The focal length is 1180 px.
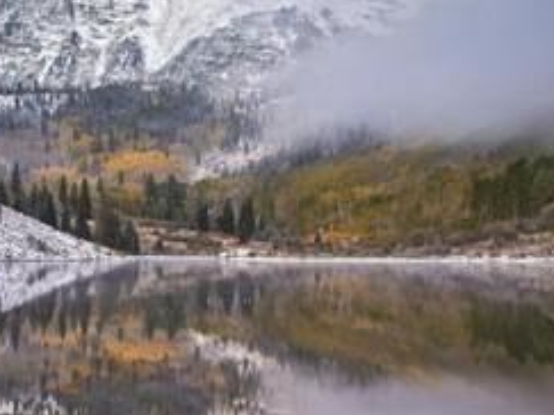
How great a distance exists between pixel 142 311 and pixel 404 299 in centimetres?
1974

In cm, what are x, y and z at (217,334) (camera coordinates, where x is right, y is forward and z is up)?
(-252, 5020, -537)

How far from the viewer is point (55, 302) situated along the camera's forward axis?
2827 inches

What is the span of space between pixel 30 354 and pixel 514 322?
25.3 meters

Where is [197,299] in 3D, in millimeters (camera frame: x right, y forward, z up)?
(-5298, 78449, -6140)

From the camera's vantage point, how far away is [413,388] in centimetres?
3249

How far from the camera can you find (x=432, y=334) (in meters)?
50.1

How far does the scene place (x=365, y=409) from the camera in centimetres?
2876

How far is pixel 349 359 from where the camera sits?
132ft

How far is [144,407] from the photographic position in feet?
93.7

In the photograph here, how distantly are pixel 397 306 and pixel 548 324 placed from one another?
15613 millimetres

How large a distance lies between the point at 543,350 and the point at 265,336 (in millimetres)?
11495

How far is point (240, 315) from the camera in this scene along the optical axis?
205ft

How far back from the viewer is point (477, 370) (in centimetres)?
3681

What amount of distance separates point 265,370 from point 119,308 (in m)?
31.2

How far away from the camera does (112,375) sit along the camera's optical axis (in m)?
35.0

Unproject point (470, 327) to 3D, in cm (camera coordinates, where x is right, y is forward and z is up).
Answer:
(841, 5351, -528)
